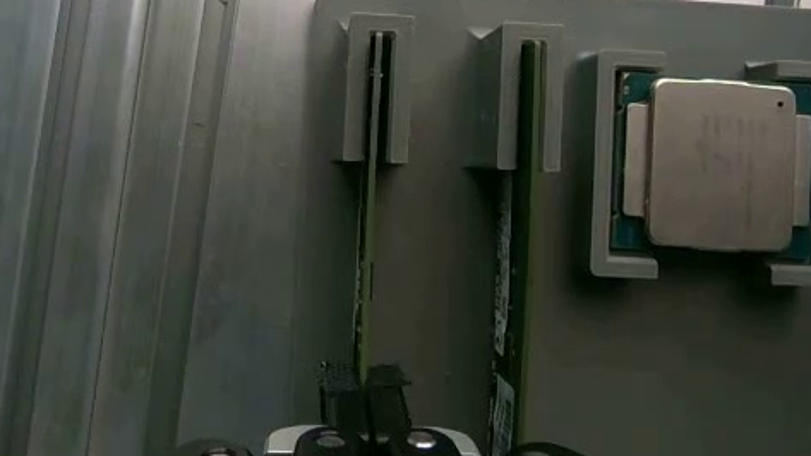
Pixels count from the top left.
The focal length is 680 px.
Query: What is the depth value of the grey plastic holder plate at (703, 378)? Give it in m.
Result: 0.182 m or so.
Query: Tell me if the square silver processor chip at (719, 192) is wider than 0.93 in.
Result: yes
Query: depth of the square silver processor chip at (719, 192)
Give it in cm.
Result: Approximately 17.0 cm.
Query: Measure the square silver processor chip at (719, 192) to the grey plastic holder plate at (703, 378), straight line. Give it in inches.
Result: Around 2.1 in.
